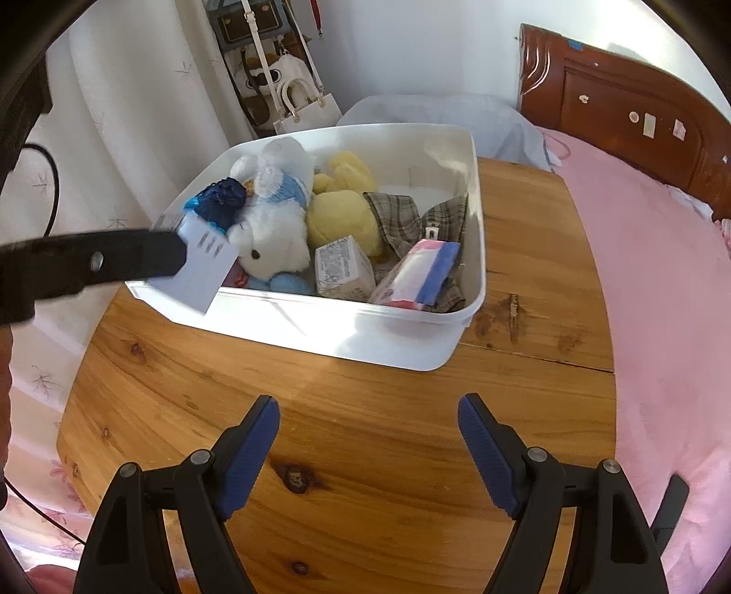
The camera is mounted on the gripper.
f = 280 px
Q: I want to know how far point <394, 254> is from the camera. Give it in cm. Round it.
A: 24 cm
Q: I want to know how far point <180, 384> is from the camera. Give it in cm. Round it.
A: 22 cm
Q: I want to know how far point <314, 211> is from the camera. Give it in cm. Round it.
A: 21 cm
